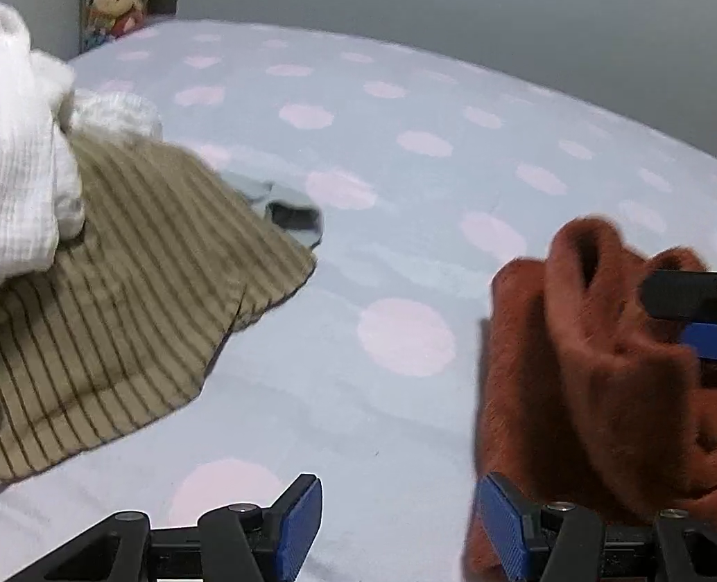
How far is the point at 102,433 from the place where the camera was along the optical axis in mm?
249

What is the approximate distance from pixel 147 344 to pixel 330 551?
16.3cm

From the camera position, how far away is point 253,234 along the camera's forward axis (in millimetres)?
369

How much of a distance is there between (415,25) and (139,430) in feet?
5.184

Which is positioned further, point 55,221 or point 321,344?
point 321,344

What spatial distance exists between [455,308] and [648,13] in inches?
58.85

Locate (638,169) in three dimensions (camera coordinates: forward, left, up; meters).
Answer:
(0.739, -0.457, 0.214)

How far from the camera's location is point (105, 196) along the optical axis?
0.306 meters

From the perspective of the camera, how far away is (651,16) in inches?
48.92

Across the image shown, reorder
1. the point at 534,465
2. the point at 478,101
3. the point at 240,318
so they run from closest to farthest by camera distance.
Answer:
the point at 534,465 < the point at 240,318 < the point at 478,101

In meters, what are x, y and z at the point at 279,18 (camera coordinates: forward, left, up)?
(1.576, 0.287, 0.950)

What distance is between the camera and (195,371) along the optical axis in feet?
0.940

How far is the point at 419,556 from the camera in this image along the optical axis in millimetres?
229

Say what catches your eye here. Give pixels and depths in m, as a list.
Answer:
- rust-brown fleece garment (609,399): 0.182 m
- dotted bedsheet (401,129): 0.633 m

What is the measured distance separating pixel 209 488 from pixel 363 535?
83 millimetres

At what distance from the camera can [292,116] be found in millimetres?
609

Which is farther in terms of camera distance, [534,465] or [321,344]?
[321,344]

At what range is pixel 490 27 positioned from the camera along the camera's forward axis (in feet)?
4.697
